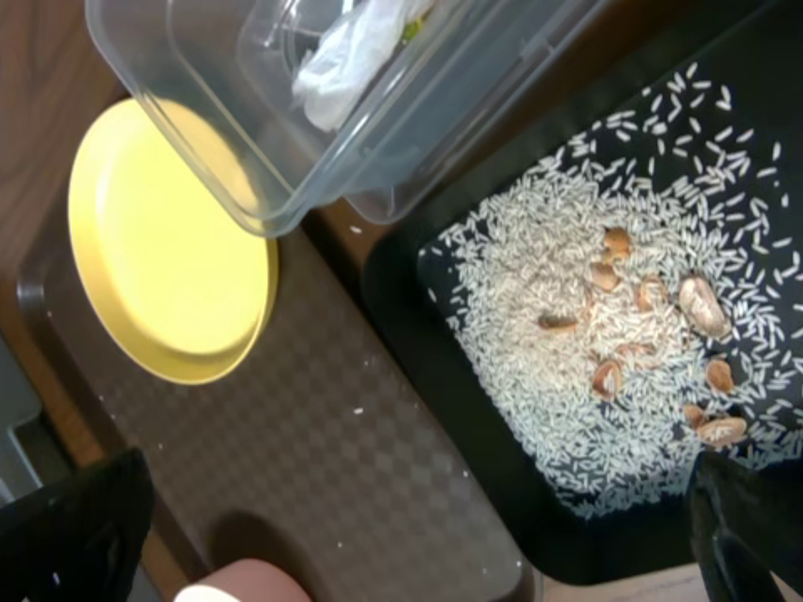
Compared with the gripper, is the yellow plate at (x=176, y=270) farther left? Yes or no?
Yes.
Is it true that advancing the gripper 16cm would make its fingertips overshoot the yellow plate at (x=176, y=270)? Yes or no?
No.
